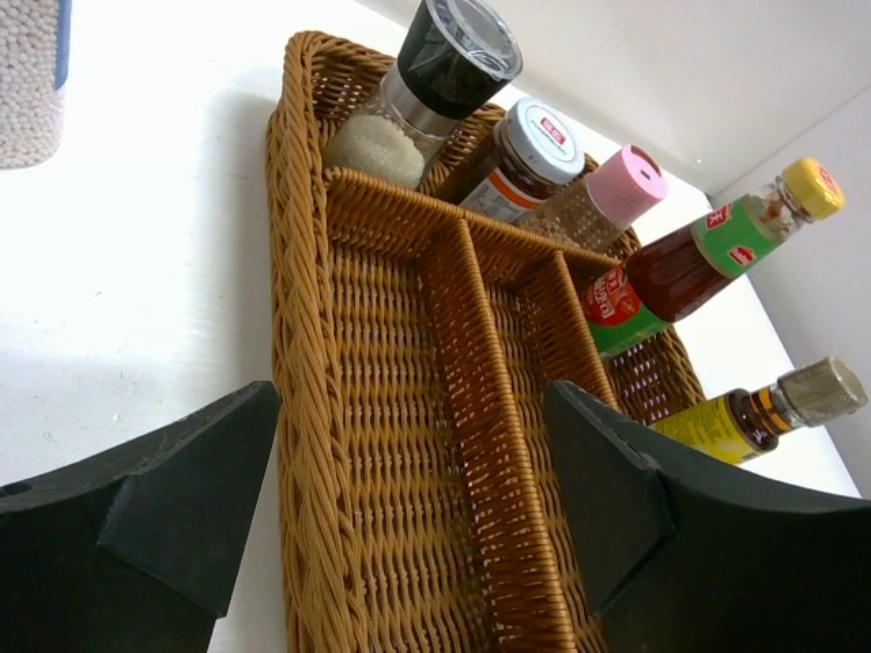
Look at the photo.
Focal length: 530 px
Prompt: Is the yellow label near 705,427 less than 50 cm from the gripper's fingertips? Return a boolean.
Response: true

Prompt: With a tolerance of 5 cm, is the gripper pointed at the wicker tray near 428,319? Return a boolean.
Response: false

Prompt: Would you need to slide right to line up with the white cylinder near 34,26? Return a boolean.
Response: false

